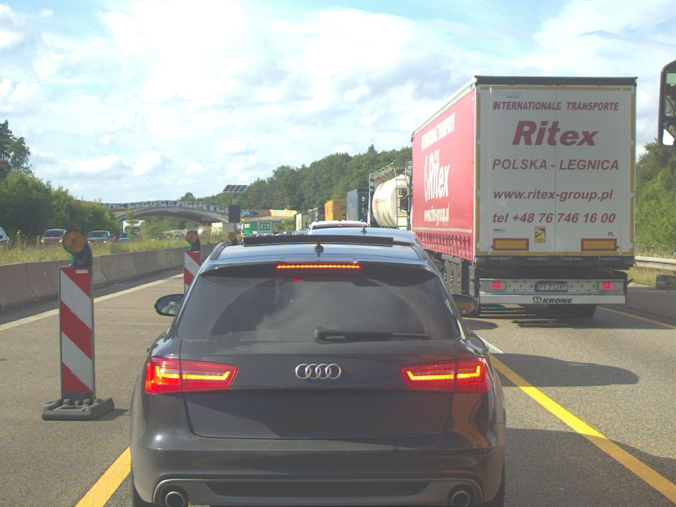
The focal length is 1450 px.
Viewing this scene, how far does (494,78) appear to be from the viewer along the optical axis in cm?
2253

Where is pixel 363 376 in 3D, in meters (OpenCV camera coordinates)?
(0.11, 0.54, 6.45)

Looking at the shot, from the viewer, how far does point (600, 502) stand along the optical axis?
8.19m

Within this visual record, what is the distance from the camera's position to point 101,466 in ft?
30.9

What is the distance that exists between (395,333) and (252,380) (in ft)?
2.43

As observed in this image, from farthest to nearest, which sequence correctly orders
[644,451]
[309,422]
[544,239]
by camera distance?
[544,239]
[644,451]
[309,422]

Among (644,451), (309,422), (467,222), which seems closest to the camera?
(309,422)

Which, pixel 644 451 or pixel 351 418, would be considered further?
pixel 644 451

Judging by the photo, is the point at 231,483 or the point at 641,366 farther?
the point at 641,366

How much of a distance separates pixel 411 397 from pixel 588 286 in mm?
17055

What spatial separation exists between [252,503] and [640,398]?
772 cm

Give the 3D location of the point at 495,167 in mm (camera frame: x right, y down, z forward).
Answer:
(2431, -1314, 22327)

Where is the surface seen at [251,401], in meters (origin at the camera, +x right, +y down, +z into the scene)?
(-0.39, 0.66, 6.47)

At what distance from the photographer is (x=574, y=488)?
28.1 ft

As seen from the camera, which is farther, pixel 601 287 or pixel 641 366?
pixel 601 287

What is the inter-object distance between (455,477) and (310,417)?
27.4 inches

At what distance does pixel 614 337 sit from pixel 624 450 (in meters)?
10.8

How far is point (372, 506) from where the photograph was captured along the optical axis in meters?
6.37

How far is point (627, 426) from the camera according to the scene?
1140 centimetres

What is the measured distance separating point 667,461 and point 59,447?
419 cm

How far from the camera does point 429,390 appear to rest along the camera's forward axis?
647 cm

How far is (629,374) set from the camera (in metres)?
15.7

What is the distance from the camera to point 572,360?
56.7ft
